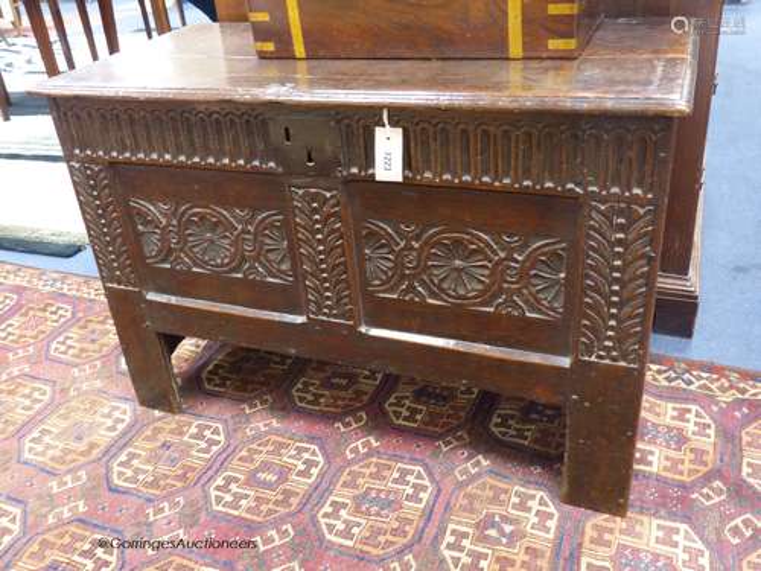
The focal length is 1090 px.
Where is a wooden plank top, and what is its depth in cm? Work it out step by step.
Pixel: (402, 82)
Opposite edges: (37, 87), (694, 73)
Apparent size = sqrt((694 - 37)**2 + (87 - 73)**2) = 657 px
Physical size ~ 93.0 cm
Depth = focal length * physical size / apparent size = 1090 * 93.0 / 657 = 154.3 cm
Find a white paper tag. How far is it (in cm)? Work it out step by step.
Pixel: (390, 154)
Opposite edges: (390, 127), (390, 181)
Apparent size = 181 - 127 = 54 px
Physical size ~ 7.7 cm
Depth = focal length * physical size / apparent size = 1090 * 7.7 / 54 = 155.4 cm
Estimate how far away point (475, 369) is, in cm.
166.4
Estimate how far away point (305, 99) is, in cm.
151.4
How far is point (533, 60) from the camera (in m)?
1.561
